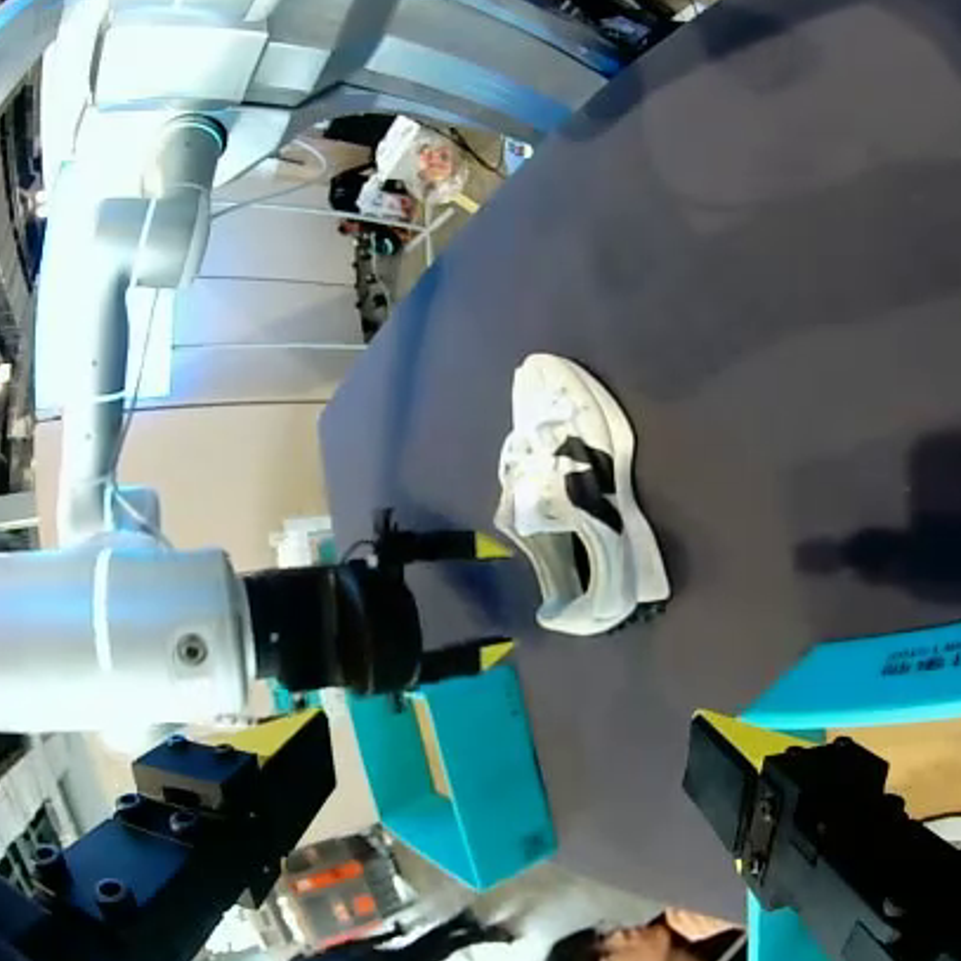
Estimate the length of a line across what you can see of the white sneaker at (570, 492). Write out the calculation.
Actual size ≈ 13.1 cm
Endpoints: (497, 510), (632, 478)
Size in the image = √((632 − 497)² + (510 − 478)²) = 139 px
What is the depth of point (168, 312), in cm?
154.3
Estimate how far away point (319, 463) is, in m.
2.336
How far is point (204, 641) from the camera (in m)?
0.207
